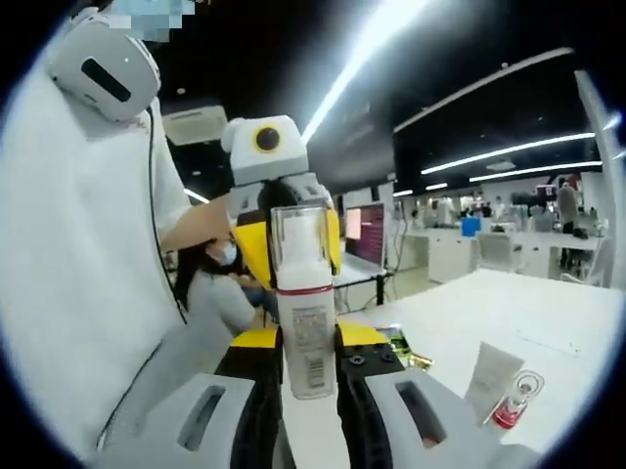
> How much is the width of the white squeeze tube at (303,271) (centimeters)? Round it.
3 cm
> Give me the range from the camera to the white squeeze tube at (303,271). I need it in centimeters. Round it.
10 cm
